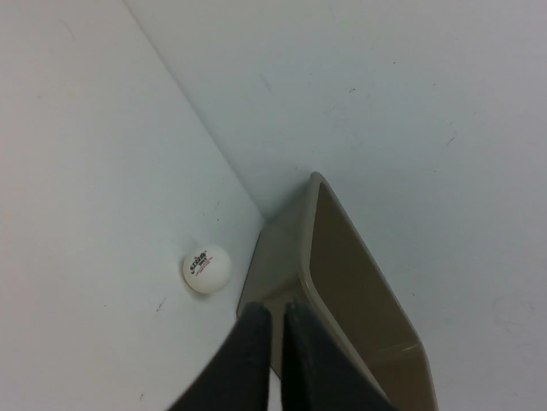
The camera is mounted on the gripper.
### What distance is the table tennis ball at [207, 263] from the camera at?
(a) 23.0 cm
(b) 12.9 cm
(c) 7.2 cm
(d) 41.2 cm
d

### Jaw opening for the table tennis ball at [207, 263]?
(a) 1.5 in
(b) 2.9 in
a

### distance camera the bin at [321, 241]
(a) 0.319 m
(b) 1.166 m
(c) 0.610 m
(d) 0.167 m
c

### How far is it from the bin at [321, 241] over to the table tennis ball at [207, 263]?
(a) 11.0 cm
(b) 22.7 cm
b

